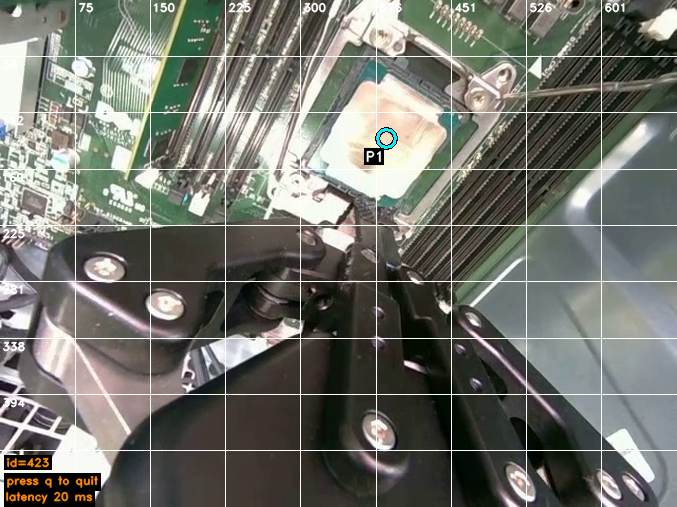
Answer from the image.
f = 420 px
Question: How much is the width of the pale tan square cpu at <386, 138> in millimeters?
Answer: Around 43 millimeters.

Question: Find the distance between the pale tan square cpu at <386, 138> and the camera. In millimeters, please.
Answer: Around 175 millimeters.

